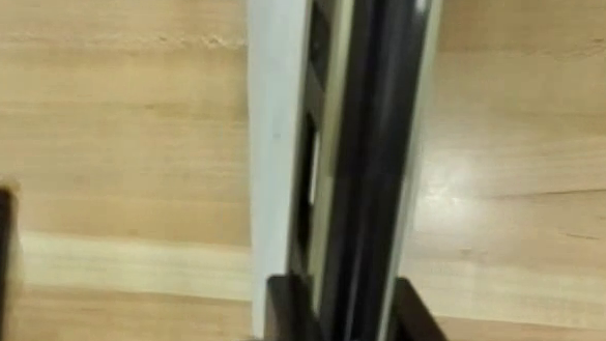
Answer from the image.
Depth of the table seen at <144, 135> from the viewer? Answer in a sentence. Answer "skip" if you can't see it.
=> Its depth is about 277 mm.
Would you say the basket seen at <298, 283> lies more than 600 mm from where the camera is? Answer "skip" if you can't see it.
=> skip
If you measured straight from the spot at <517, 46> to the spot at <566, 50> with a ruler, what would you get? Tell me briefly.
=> About 14 mm.
